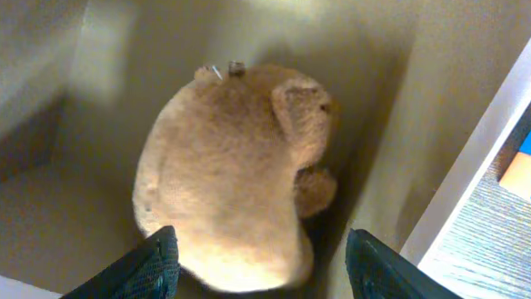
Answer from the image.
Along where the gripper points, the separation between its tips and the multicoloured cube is eight centimetres.
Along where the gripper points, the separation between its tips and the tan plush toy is four centimetres.
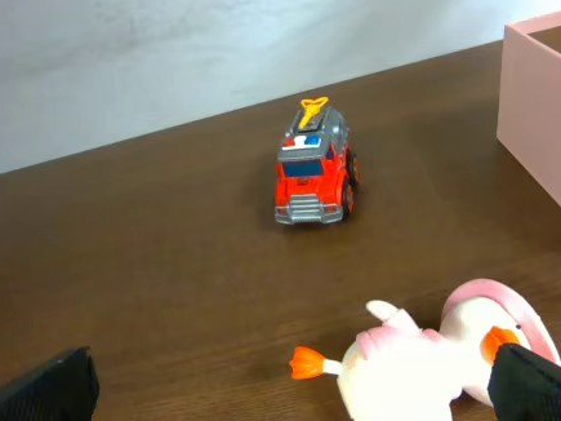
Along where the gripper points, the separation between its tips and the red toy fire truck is twenty-three centimetres.
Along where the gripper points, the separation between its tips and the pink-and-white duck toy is seven centimetres.
